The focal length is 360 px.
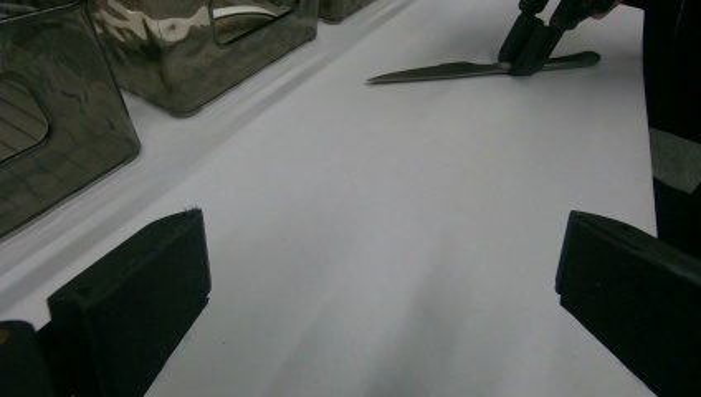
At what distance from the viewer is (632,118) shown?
0.870 ft

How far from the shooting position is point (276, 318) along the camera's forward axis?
14.0 centimetres

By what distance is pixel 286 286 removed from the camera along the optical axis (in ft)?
0.488

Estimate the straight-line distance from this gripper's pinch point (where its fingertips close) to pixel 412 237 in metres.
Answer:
0.064

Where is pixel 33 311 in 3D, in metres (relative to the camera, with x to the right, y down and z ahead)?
(-0.116, 0.042, 0.131)

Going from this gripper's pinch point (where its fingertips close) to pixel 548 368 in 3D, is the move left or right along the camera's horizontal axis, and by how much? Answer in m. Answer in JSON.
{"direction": "right", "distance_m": 0.066}

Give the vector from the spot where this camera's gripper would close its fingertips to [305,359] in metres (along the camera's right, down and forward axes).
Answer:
(-0.027, 0.053, 0.018)

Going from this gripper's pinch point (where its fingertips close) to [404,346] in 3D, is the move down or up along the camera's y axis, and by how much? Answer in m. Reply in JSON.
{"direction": "down", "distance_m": 0.050}

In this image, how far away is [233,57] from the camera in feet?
0.726

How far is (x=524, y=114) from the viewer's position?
0.252 meters

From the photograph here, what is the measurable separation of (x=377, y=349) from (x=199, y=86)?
172mm

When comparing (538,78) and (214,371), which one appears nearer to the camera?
(214,371)

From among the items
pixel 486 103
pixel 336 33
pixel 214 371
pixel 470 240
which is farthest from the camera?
pixel 336 33

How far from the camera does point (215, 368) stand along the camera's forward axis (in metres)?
0.126

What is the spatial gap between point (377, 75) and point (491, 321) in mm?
192

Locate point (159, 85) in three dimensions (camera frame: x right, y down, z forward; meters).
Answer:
(-0.106, -0.063, 0.199)

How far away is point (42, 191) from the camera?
15.2 cm

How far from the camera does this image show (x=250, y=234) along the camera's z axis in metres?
0.165

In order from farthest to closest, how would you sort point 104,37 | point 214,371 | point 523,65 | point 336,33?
point 336,33 > point 523,65 > point 104,37 > point 214,371

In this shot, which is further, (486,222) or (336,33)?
(336,33)

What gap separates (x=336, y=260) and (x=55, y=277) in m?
0.114

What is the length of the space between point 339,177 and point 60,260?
12.9 cm

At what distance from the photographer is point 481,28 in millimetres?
346

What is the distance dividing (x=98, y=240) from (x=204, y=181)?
5.3 cm

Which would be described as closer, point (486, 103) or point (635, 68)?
point (486, 103)

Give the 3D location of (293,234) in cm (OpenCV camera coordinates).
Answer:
(-2.6, 1.7, 16.7)

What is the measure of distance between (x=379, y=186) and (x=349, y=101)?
0.256 ft
